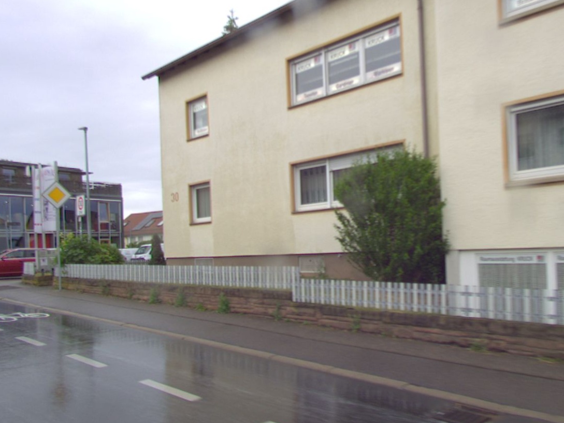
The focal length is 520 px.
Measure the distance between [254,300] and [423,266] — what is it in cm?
348

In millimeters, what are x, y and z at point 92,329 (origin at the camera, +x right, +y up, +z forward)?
(-5605, -3435, 15831)

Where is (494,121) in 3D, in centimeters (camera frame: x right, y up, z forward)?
(378, 155, 897)

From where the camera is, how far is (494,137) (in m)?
8.99

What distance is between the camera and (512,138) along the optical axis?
349 inches

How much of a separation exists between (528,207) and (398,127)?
13.0 ft

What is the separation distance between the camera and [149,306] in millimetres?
11213

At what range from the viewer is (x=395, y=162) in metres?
10.5

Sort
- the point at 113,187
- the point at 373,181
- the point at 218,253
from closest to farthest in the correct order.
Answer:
1. the point at 373,181
2. the point at 218,253
3. the point at 113,187

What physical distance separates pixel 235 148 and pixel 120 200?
41577 millimetres

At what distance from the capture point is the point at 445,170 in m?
9.68

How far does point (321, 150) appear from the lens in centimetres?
1343

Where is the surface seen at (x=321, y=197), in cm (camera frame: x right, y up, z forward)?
(110, 37, 1417)

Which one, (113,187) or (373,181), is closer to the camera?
(373,181)

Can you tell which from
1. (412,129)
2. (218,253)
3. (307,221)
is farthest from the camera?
(218,253)

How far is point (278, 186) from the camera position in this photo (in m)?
14.6

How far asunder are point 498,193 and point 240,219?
8630 mm

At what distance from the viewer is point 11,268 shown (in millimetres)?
25086

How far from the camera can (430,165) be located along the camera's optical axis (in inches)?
388

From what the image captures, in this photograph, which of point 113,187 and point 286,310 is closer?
point 286,310

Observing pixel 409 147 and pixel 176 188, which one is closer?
pixel 409 147

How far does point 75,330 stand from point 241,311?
322 inches

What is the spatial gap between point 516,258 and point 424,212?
72.7 inches
